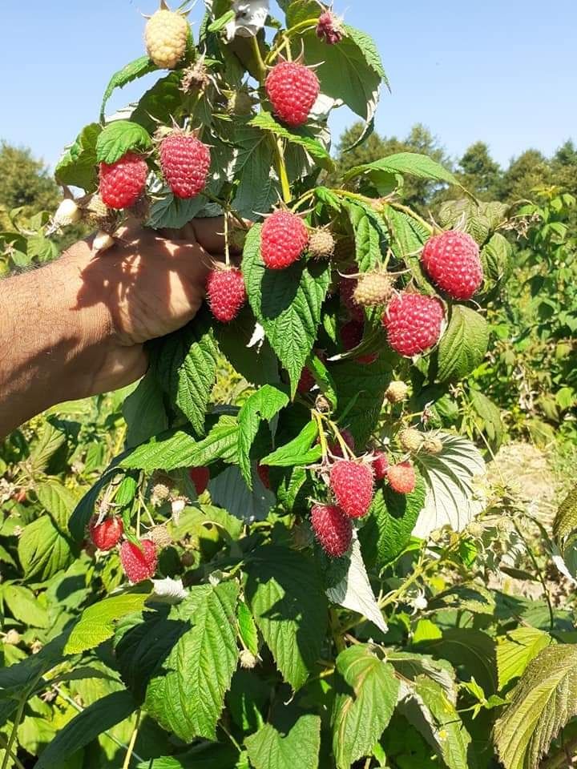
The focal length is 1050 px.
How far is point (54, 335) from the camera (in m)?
0.573
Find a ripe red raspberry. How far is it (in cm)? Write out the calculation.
Location: (453, 263)
Opposite edges: (438, 235), (470, 297)
Span in the image = sqrt((470 - 438)**2 + (297 - 235)**2) = 70 px
True span ~ 2.8 cm
Distance from the camera = focal length * true span / span in the image = 1050 * 2.8 / 70 = 42.0 cm
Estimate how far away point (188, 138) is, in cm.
44.0
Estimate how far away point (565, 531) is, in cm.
50.5
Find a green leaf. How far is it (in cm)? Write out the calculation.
Location: (286, 303)
Opposite edges: (259, 225), (296, 390)
Span in the image = sqrt((296 - 259)**2 + (390 - 225)**2) = 169 px
True span ~ 7.2 cm
Distance from the camera = focal length * true span / span in the image = 1050 * 7.2 / 169 = 44.7 cm
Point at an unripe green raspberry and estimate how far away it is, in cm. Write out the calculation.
Location: (167, 38)
Opposite edges: (164, 4), (166, 68)
Span in the image = sqrt((166 - 164)**2 + (68 - 4)**2) = 64 px
True span ~ 2.7 cm
Distance from the camera = focal length * true span / span in the image = 1050 * 2.7 / 64 = 44.3 cm
